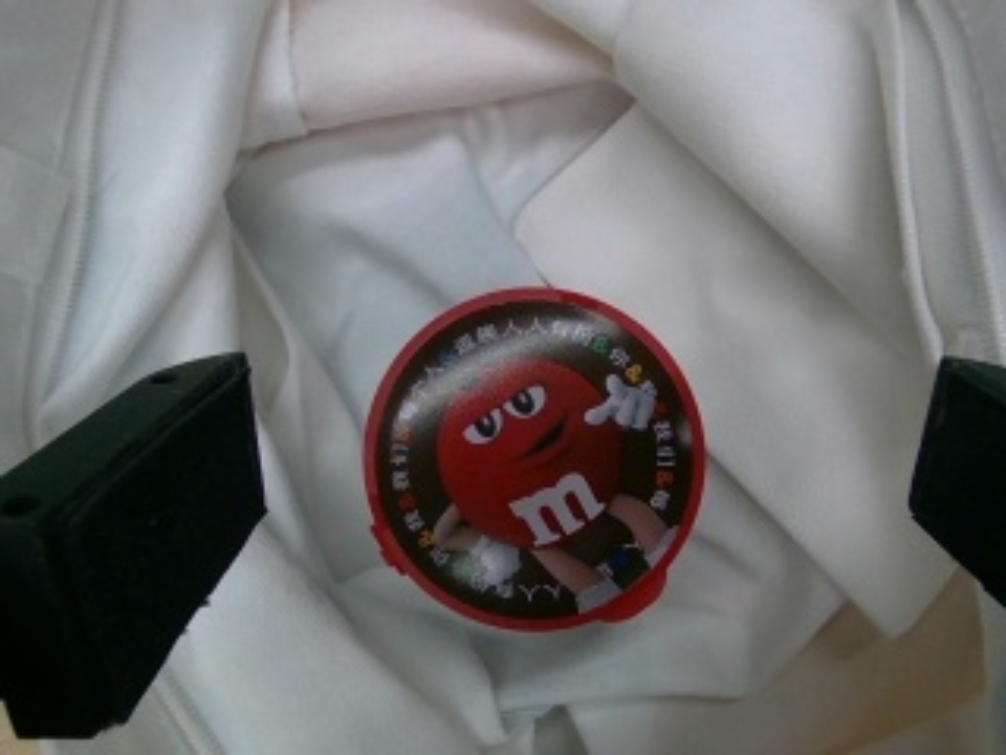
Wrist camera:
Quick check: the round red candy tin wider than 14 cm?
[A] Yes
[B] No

B

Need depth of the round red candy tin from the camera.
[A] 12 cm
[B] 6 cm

A

